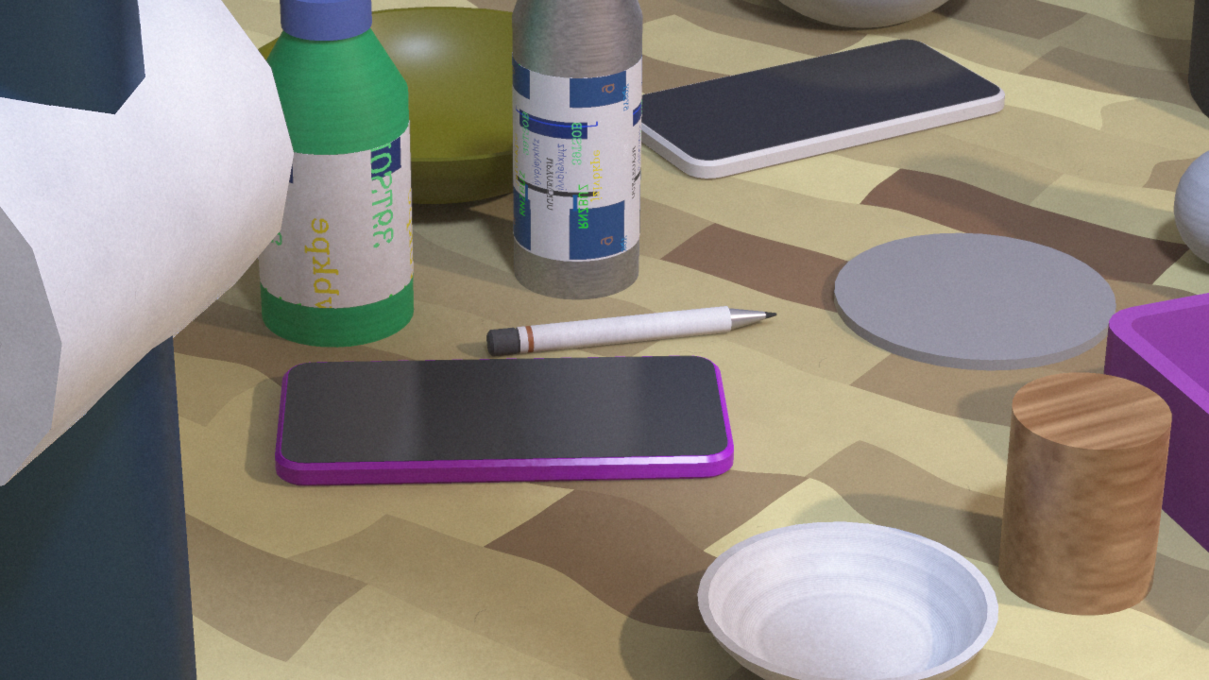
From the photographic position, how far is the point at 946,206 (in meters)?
1.080

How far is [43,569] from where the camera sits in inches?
24.31

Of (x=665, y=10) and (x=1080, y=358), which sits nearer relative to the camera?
(x=1080, y=358)

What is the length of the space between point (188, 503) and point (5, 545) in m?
0.272

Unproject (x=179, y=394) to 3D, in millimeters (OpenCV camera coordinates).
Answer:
(-140, 18, 947)

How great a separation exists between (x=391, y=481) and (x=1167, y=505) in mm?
239

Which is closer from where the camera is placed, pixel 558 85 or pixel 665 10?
pixel 558 85

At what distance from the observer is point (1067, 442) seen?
2.664 ft

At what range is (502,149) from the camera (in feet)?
3.651

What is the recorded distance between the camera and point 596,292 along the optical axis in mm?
1009

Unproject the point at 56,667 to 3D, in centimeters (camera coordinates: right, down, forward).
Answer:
(-12.0, 7.1, 62.9)

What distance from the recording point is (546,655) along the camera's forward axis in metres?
0.814

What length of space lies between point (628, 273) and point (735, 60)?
216 millimetres

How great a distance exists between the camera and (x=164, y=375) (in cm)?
62.8

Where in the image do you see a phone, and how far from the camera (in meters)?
(502, 420), 0.916 meters

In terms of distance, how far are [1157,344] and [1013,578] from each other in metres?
0.114

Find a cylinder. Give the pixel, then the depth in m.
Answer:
(1083,493), 0.816 m

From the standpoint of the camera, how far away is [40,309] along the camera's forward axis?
557 millimetres
